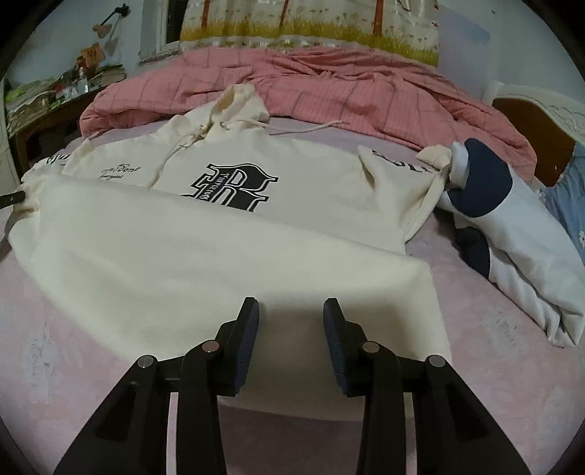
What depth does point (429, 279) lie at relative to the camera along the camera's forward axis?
5.55 inches

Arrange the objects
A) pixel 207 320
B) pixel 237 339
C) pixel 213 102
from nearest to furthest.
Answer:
1. pixel 237 339
2. pixel 207 320
3. pixel 213 102

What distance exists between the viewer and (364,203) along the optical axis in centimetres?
23.4

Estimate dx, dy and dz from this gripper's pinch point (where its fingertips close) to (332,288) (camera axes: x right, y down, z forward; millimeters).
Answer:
(24, -10, 9)

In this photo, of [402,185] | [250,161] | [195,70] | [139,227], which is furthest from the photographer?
[195,70]

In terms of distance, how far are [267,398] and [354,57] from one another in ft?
2.79

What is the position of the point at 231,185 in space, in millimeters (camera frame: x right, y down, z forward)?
(-73, -74, 259)

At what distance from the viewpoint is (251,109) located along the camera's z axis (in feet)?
1.47

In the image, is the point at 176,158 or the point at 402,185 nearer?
the point at 402,185

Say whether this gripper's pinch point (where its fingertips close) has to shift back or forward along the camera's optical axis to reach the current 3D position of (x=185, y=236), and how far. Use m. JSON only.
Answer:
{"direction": "forward", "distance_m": 0.024}

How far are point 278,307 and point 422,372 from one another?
87 millimetres

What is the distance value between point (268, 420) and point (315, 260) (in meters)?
0.10

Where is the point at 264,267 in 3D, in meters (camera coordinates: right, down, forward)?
(-0.018, 0.014, 0.145)

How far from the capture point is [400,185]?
9.36 inches

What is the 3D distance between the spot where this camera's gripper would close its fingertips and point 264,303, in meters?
0.02

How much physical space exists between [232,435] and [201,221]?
14.4 cm

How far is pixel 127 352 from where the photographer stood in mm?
98

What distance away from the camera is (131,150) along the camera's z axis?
1.134 ft

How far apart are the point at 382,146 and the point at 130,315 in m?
0.49

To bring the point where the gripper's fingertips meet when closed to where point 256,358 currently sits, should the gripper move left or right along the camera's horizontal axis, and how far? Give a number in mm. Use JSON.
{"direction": "left", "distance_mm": 20}

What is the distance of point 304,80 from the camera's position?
0.49 metres

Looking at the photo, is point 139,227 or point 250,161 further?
point 250,161

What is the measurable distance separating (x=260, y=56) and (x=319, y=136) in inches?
19.13

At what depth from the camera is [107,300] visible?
116 millimetres

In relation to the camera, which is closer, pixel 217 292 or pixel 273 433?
pixel 273 433

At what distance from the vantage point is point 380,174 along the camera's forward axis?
255mm

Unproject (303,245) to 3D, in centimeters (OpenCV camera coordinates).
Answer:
(0.8, 0.0, 15.3)
